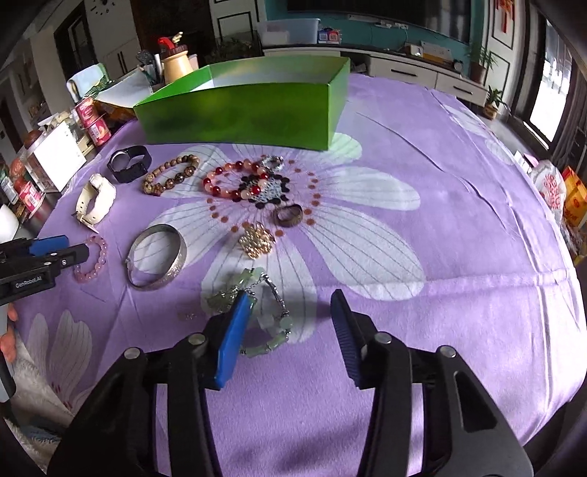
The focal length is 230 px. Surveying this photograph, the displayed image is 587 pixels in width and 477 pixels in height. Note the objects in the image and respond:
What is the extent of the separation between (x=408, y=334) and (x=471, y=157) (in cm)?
26.4

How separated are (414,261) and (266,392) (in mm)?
125

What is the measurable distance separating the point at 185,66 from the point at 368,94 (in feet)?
1.242

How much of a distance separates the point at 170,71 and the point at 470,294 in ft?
1.910

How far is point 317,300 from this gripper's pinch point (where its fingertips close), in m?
0.015

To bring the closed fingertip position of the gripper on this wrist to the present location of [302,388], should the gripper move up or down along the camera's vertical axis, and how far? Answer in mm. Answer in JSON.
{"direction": "down", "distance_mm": 44}

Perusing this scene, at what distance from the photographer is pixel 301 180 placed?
196 mm

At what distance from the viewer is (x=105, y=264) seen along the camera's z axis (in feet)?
0.517

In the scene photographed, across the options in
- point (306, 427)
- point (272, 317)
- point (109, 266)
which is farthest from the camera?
point (109, 266)

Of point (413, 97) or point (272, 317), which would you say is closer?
point (272, 317)

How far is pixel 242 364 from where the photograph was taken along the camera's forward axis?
11.2 centimetres

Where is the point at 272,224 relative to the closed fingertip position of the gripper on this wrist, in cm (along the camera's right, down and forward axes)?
(-1.5, -4.7, 4.0)

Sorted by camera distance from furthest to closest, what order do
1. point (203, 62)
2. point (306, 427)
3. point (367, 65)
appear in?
point (203, 62), point (367, 65), point (306, 427)

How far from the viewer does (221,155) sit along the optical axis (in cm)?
23.3

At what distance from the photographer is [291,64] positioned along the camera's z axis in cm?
30.4

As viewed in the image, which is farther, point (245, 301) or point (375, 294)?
point (375, 294)

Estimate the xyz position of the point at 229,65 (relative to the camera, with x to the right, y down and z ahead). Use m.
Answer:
(-0.116, -0.330, 0.328)

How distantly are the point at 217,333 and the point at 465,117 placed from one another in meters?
0.523

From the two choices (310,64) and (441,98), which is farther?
(441,98)

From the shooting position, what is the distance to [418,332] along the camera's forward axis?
0.112 metres

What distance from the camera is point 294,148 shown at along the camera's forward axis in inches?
8.99

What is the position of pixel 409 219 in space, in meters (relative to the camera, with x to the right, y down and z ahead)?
(0.095, -0.015, 0.162)

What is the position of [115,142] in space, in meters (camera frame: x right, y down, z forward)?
(-0.355, -0.194, 0.324)

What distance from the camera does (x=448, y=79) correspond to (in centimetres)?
118.3

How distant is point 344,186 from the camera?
188 millimetres

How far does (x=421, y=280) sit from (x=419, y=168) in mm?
132

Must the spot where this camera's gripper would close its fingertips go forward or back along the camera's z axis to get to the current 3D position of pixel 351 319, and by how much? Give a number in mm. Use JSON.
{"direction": "back", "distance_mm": 40}
